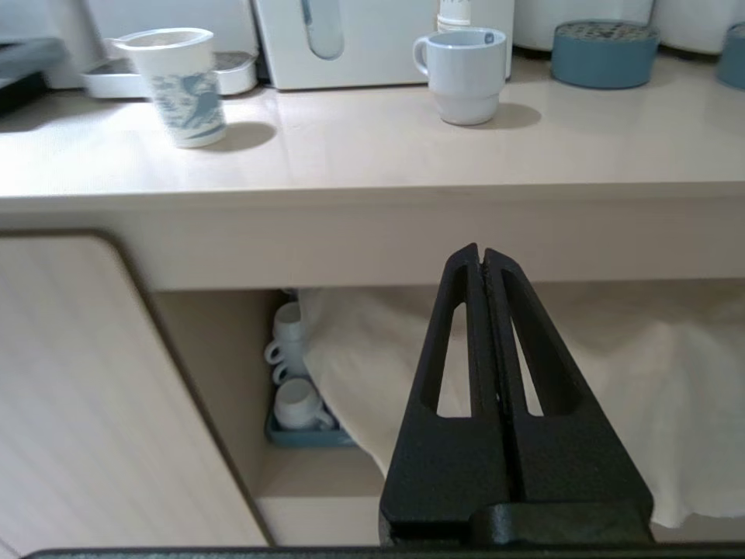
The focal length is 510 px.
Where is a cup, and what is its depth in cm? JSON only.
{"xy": [462, 64], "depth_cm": 45.6}
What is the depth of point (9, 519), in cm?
72.2
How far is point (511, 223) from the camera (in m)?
0.427
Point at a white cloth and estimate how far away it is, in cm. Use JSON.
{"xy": [680, 344], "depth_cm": 67.1}
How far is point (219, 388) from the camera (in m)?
0.618
